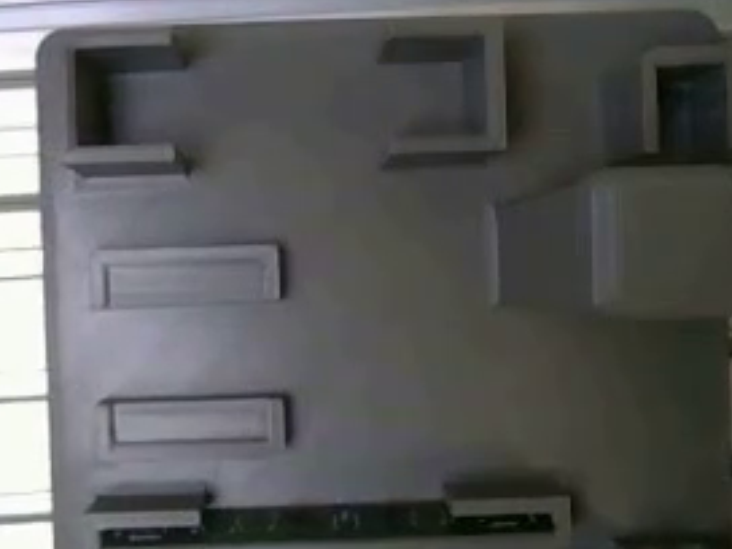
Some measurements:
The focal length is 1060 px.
The estimated depth of the spot at (152, 437) from the camera is 32.2 centimeters.
The photo places the spot at (655, 41) at a depth of 34.3 centimeters.
The estimated depth of the spot at (146, 240) from the camera is 32.9 centimeters.
Measured from the camera, the spot at (135, 41) is 29.5 centimeters away.
The depth at the spot at (679, 65) is 30.7 centimeters.
